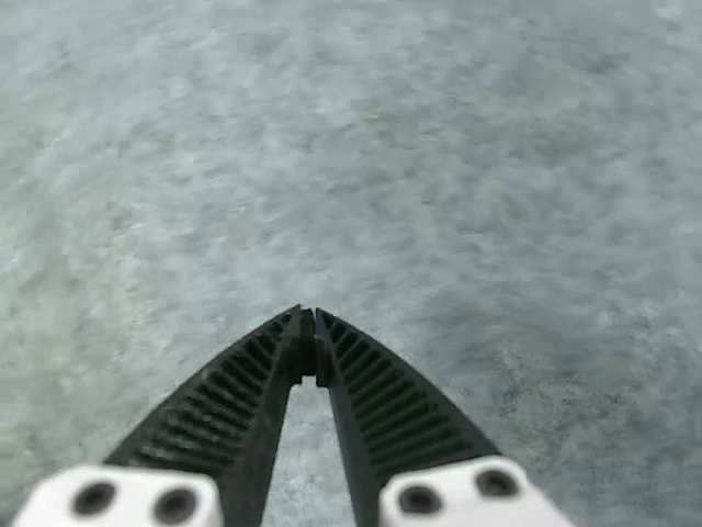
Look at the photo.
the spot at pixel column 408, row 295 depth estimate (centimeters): 16
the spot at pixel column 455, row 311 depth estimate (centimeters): 16
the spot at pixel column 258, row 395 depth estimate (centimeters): 10
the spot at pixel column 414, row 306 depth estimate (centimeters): 16
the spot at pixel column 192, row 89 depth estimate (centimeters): 17
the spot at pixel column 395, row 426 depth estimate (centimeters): 9
